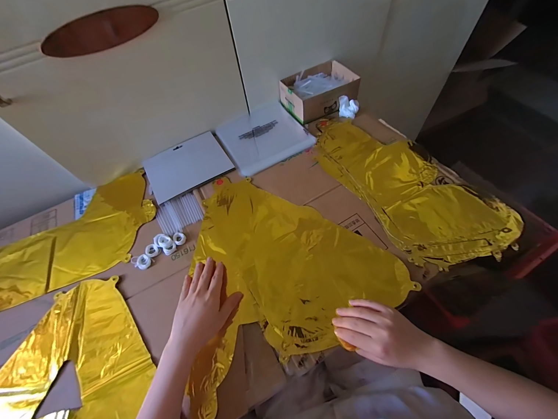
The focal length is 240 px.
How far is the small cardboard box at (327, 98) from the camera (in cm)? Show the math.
Edges: (283, 105), (359, 75)
Real span ≈ 22.9 cm
Span in pixels = √((359 − 283)² + (105 − 75)²) = 82 px
Depth = focal length × real span ÷ span in pixels = 240 × 22.9 ÷ 82 = 67.0 cm
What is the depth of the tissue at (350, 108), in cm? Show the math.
Edges: (345, 95), (345, 118)
Real span ≈ 6.0 cm
Span in pixels = 118 − 95 = 23 px
Depth = focal length × real span ÷ span in pixels = 240 × 6.0 ÷ 23 = 62.6 cm
